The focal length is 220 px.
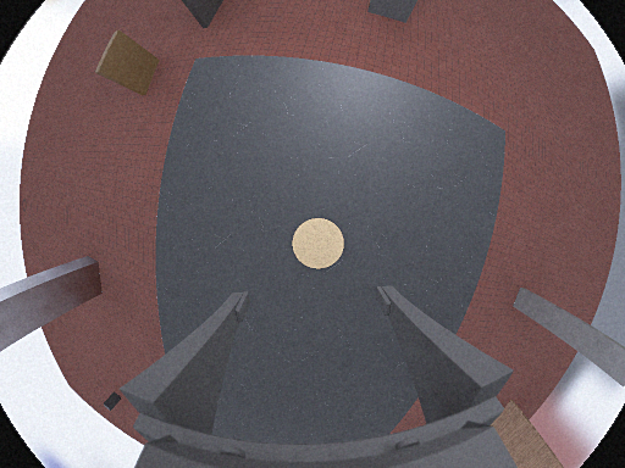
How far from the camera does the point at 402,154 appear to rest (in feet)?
1.20

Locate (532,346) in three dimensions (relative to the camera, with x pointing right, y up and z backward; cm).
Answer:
(211.9, -108.6, -115.4)

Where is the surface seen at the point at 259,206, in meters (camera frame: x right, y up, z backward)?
(-0.096, 0.050, -0.389)

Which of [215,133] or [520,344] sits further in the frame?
[520,344]

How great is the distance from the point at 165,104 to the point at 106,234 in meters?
0.98

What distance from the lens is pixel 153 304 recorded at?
1146 millimetres

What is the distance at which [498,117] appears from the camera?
2.900 ft

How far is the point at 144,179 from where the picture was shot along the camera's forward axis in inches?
39.92

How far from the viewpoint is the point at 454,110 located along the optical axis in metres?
0.34

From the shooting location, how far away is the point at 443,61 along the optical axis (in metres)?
0.85

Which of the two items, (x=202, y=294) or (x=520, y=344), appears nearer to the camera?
(x=202, y=294)

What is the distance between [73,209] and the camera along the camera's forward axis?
3.486 feet

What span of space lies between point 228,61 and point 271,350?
63.4cm

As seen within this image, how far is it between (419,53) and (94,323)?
10.814 feet

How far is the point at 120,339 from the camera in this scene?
1.24 m

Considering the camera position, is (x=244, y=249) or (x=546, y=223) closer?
(x=244, y=249)

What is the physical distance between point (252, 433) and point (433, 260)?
2.549 feet
